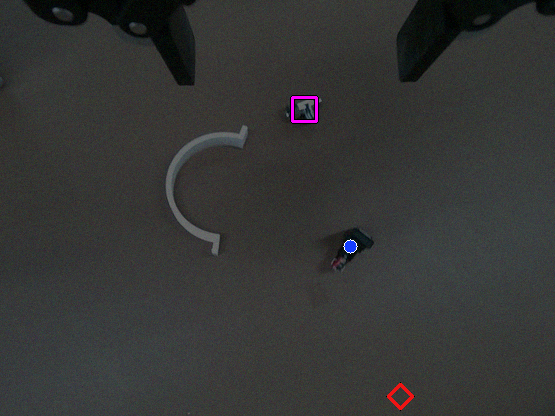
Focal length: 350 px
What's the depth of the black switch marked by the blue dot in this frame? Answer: 46.7 cm.
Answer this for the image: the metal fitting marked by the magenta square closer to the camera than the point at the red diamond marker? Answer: Nope.
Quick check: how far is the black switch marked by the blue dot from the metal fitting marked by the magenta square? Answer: 22.3 cm.
